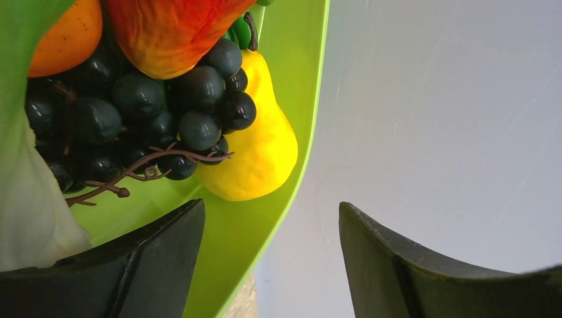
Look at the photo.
From the viewpoint of this photo, the spot at (x=366, y=145) is 260 mm away.
Looking through the camera, the spot at (x=311, y=89) is about 174 mm away.
Looking through the camera, the spot at (x=407, y=108) is about 229 mm away.
The depth of the spot at (x=278, y=195) is 183 mm.
As the crow flies, the spot at (x=407, y=108) to the spot at (x=311, y=89) is 99 mm.
From the spot at (x=278, y=195) to the spot at (x=345, y=227) it is 63 mm.
